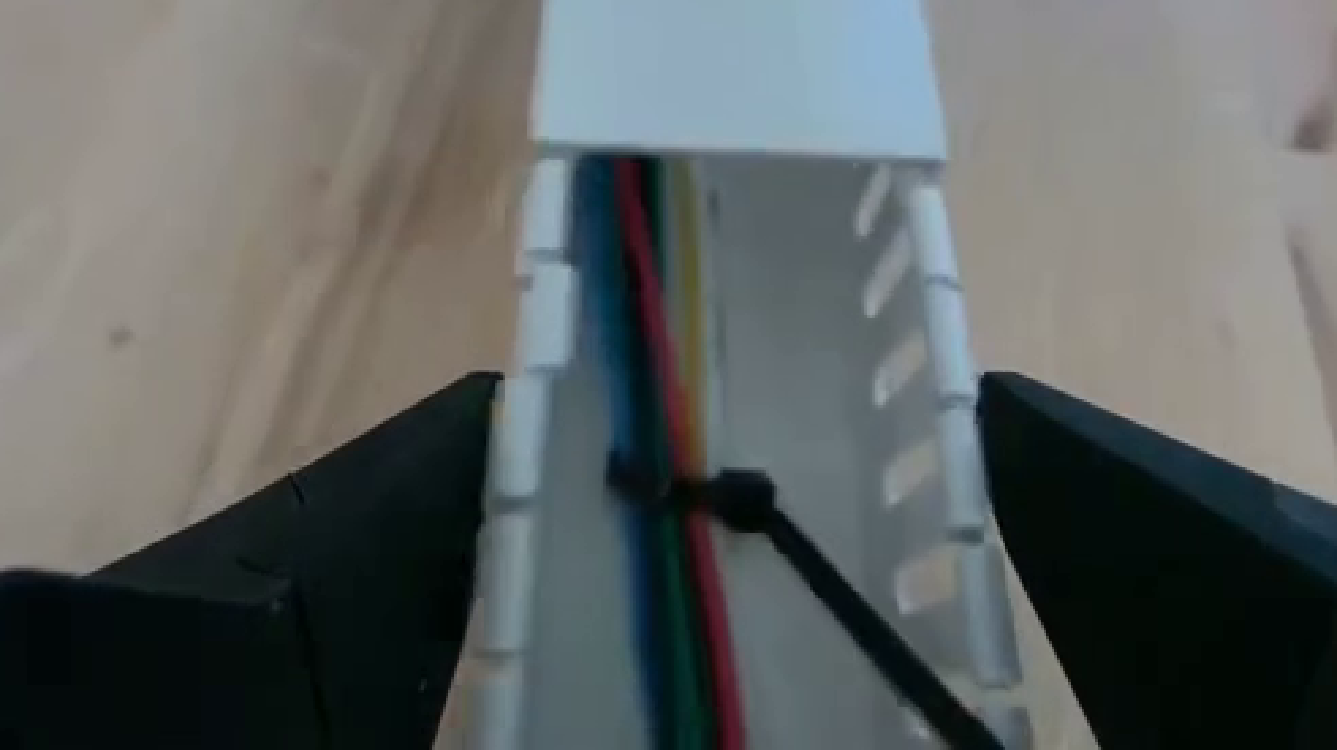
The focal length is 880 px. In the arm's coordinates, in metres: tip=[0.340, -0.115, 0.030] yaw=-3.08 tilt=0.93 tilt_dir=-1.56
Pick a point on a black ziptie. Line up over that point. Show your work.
Black ziptie: pixel (707, 498)
Where the gripper would land: (700, 496)
Error right in the picture: about 0.001 m
Error up in the picture: about 0.000 m
Picture right, in the arm's axes = (cos(yaw), sin(yaw)) = (cos(-3.08), sin(-3.08)) = (-0.998, -0.062)
Picture up, in the arm's axes = (-sin(yaw), cos(yaw)) = (0.062, -0.998)
Move = error right * picture right + error up * picture up = 0.001 * (-0.998, -0.062) + 0.000 * (0.062, -0.998) = (-0.001, 0.000) m
Goal = tip + move = (0.340, -0.115) + (-0.001, 0.000) = (0.339, -0.115) m
Distance to move = sqrt((-0.001)^2 + 0.000^2) = 0.001 m
Lined up before the move (within 0.02 m)? 0.001 < 0.02, so yes
